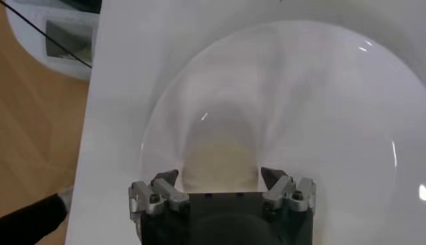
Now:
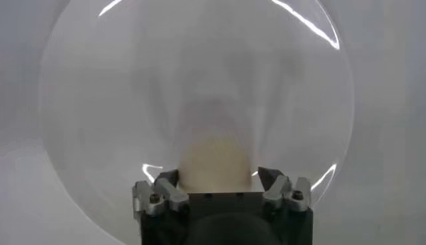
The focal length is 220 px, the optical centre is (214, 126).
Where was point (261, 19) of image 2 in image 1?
[364, 104]
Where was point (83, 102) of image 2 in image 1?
[177, 150]
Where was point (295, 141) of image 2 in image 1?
[370, 229]
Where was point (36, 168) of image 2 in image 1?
[121, 196]
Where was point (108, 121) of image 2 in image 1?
[195, 171]
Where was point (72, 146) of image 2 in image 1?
hidden
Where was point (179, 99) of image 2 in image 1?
[264, 164]
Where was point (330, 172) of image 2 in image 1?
out of view
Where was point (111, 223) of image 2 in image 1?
out of view
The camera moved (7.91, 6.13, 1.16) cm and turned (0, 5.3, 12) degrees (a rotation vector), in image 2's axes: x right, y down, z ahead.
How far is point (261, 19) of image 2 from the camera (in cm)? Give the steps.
Match in image 1: (364, 104)
Lens distortion: small
Without the rotation = (364, 104) rotated by (0, -5.3, -12) degrees = (329, 78)
Parallax in x = 329 - 261 = 68 px
Pixels from centre = 329 - 214 = 115 px
Depth = (focal length * move right - pixels from centre * move ahead) / parallax = (220 * 7.91 - 115 * 1.16) / 68 = (1740.2 - 133.4) / 68 = 1606.8 / 68 = 23.6 cm
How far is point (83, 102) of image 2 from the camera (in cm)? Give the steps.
Match in image 1: (177, 150)
Lens distortion: small
Without the rotation = (177, 150) rotated by (0, -5.3, -12) degrees = (162, 160)
Parallax in x = 162 - 83 = 79 px
Pixels from centre = 162 - 214 = -52 px
Depth = (focal length * move right - pixels from centre * move ahead) / parallax = (220 * 7.91 - (-52) * 1.16) / 79 = (1740.2 - (-60.32)) / 79 = 1800.52 / 79 = 22.8 cm
